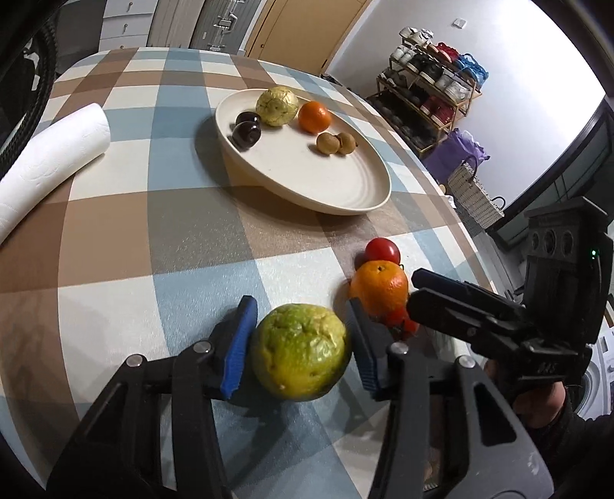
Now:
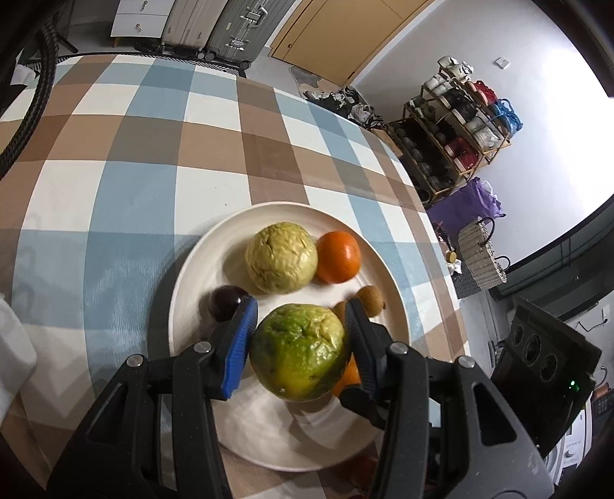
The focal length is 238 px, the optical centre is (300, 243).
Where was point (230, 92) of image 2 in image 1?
[229, 61]
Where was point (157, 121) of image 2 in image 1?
[188, 71]
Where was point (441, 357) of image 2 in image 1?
[432, 214]
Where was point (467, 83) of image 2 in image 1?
[429, 46]
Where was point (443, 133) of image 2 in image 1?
[416, 96]
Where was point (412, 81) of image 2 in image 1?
[381, 57]
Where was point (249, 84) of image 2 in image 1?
[239, 57]
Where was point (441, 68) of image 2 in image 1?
[404, 39]
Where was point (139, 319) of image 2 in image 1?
[193, 133]
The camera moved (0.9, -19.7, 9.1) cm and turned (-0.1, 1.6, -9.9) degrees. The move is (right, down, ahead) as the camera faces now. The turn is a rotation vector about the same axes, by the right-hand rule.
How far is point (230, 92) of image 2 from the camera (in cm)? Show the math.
Same point in image 1: (229, 61)
Lens distortion: too large to triangulate
Depth by eye ≈ 30.0 cm
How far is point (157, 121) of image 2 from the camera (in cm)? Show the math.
Same point in image 1: (188, 71)
Lens distortion: too large to triangulate
Depth by eye ≈ 20.6 cm
